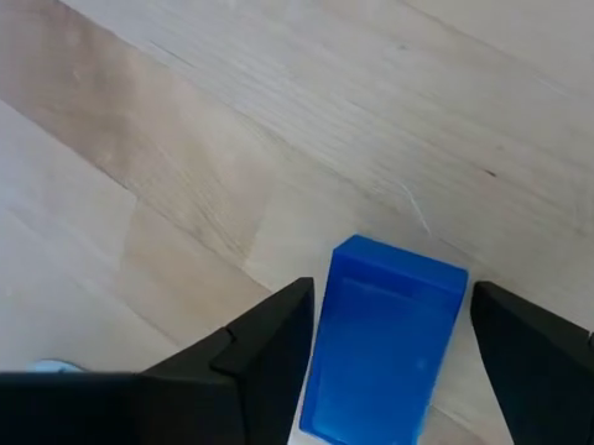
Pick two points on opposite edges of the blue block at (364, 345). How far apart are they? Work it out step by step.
Actual span ≈ 3.0 cm
Edge pixels: (319, 331), (438, 368)
Span in pixels = sqrt((438 - 319)^2 + (368 - 331)^2) = 125 px
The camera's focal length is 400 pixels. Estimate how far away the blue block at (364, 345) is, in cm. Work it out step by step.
Distance from the camera = focal length * actual span / span in pixels = 400 * 3.0 / 125 = 9.6 cm
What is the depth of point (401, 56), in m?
0.09
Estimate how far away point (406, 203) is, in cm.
9.5
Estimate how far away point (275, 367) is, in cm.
7.2
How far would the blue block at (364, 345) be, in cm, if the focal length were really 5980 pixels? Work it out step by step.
Distance from the camera = focal length * actual span / span in pixels = 5980 * 3.0 / 125 = 143.5 cm
